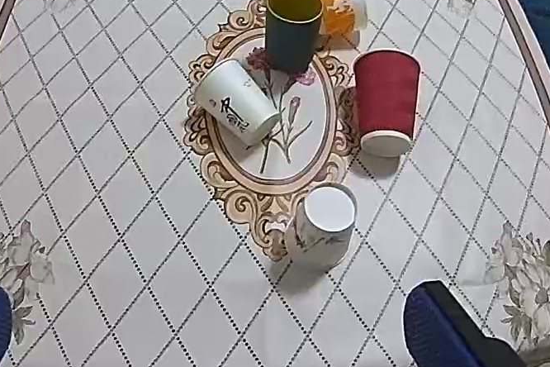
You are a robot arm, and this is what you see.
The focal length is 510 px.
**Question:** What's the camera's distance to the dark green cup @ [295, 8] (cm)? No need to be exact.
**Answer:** 61 cm

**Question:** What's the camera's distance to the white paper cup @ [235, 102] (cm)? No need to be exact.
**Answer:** 57 cm

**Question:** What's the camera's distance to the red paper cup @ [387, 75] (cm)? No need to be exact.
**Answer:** 56 cm

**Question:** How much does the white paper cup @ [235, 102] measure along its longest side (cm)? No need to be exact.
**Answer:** 10 cm

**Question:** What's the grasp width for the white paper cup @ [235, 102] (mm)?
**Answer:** 64 mm

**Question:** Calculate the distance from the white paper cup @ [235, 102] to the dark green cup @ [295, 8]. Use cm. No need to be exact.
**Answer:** 15 cm

